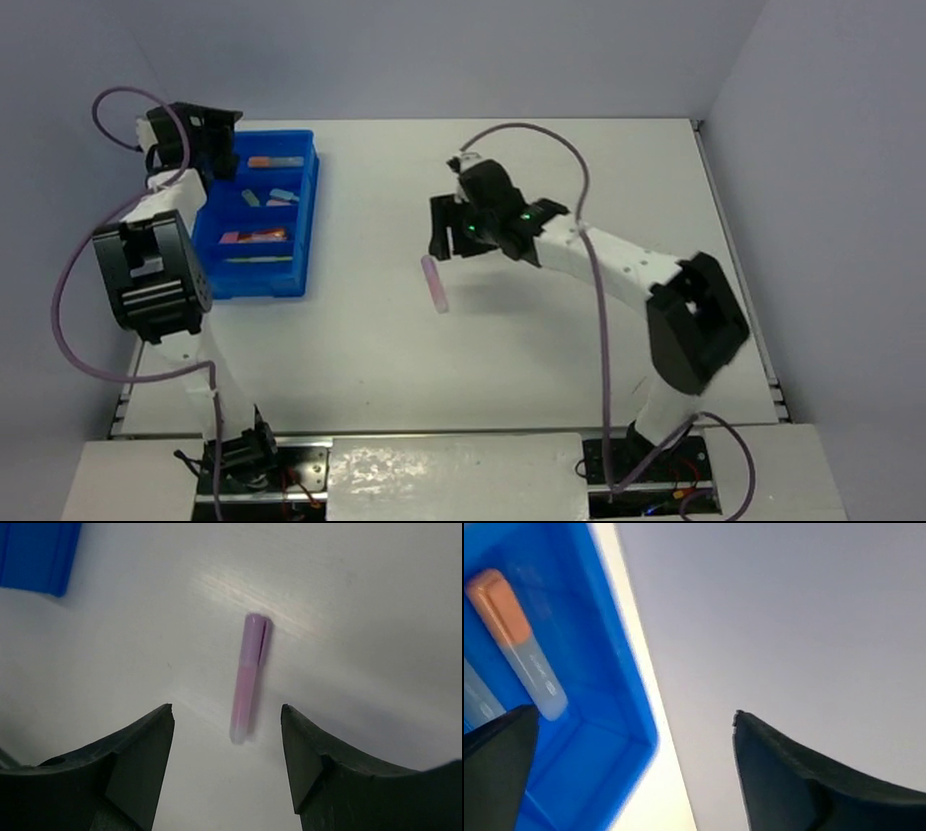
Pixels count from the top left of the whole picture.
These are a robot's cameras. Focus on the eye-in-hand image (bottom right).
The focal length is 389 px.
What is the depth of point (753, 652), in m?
0.341
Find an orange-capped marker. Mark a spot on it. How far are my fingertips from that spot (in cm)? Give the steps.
Where the fingertips would meet: pixel (632, 717), depth ≈ 14.9 cm
Orange-capped marker: pixel (516, 641), depth ≈ 23.6 cm
Ahead = object depth − fingertip depth = 23.6 − 14.9 = 8.7 cm
Right of the fingertips ≈ -7.5 cm
Down from the fingertips ≈ -3.6 cm
Total distance = √(ahead² + right² + down²) = √(8.7² + (-7.5)² + (-3.6)²) = 12.0 cm
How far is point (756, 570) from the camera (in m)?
0.285
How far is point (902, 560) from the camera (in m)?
0.230
